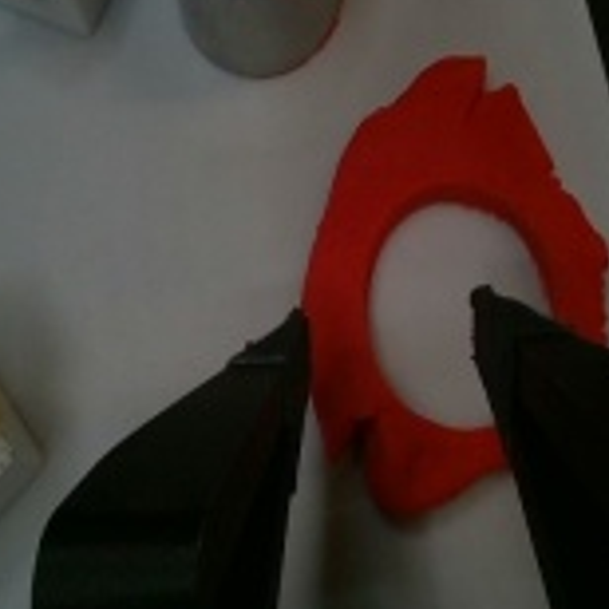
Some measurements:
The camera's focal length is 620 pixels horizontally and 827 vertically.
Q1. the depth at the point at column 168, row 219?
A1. The point at column 168, row 219 sits about 19.4 cm away.

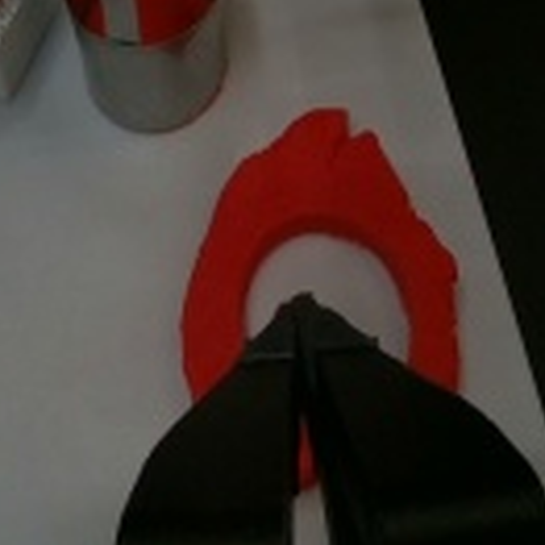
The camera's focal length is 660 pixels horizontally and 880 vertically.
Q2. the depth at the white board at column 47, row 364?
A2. The white board at column 47, row 364 sits about 21.2 cm away.

